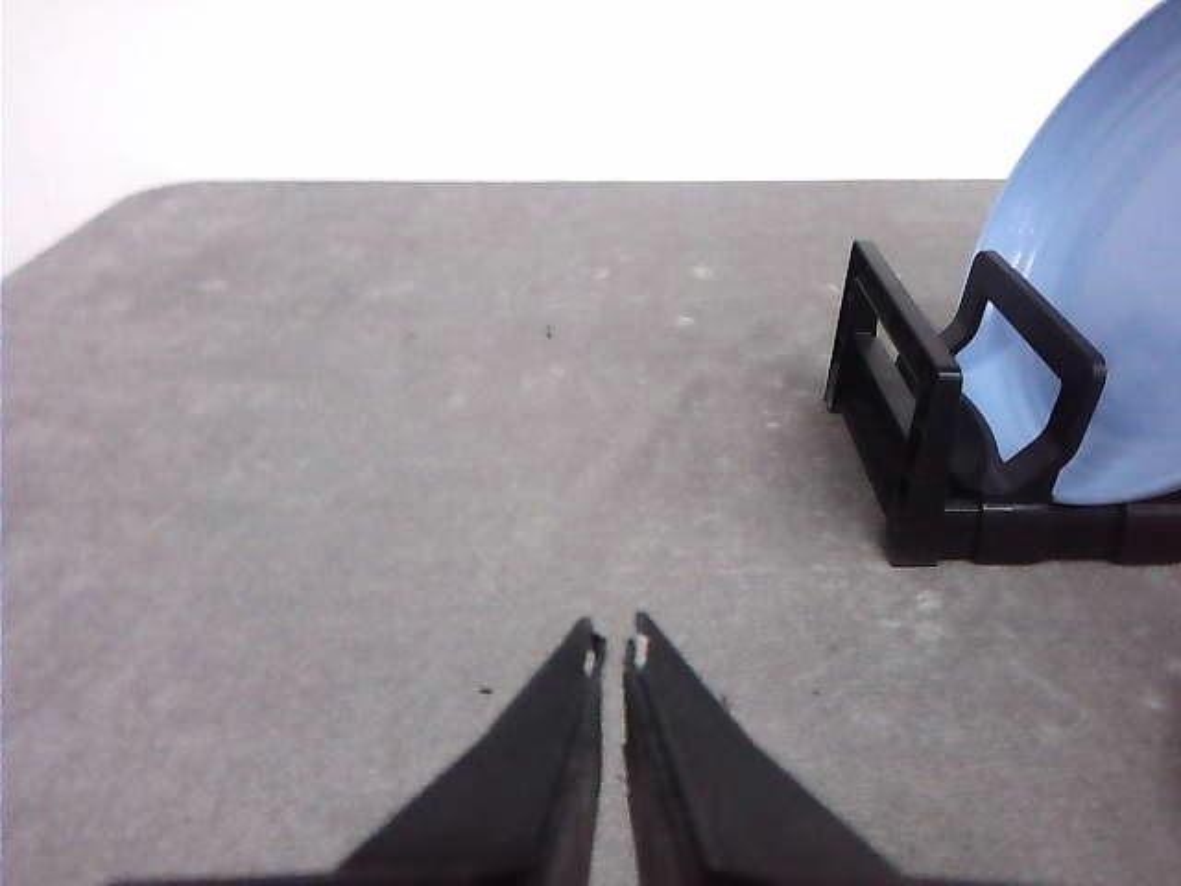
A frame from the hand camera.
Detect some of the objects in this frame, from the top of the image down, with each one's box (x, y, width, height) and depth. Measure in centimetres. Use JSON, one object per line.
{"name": "blue plate", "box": [958, 0, 223, 504], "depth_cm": 35.9}
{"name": "black dish rack", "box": [825, 242, 356, 323], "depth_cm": 28.8}

